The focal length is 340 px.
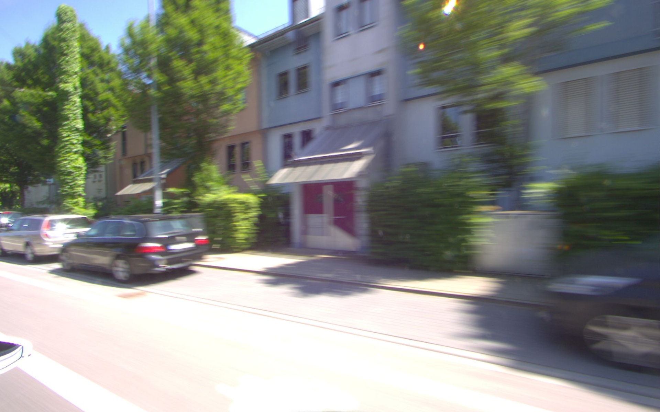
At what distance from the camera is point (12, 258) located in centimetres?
1186

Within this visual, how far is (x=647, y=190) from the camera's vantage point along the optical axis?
5.27m

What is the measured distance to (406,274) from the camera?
7474 millimetres

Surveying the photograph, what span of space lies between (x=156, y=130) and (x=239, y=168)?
5818mm

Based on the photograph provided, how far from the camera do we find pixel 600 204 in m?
5.73

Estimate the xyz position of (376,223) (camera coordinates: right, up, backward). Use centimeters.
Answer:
(113, -26, -833)

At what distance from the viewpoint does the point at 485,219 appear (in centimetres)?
714

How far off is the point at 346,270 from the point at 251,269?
95.6 inches

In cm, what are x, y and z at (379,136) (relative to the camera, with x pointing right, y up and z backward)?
(158, 233, -1082)

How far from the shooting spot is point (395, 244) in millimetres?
8049

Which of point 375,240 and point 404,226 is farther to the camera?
point 375,240

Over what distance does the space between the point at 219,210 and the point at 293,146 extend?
737 cm

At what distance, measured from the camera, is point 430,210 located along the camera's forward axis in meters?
7.29

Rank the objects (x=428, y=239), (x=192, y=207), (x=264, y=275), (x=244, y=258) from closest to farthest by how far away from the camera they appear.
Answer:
(x=428, y=239) < (x=264, y=275) < (x=244, y=258) < (x=192, y=207)

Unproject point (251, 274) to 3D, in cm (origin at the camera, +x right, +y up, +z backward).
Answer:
(-191, -145, -811)

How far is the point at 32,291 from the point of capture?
6.90 m

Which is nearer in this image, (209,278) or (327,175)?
(209,278)

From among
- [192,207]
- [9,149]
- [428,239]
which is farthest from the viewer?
[9,149]

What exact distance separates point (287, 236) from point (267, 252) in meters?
1.78

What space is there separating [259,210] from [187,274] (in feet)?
19.2

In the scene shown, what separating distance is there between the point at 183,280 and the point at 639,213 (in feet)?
29.2

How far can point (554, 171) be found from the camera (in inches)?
386

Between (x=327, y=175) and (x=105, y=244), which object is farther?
(x=327, y=175)
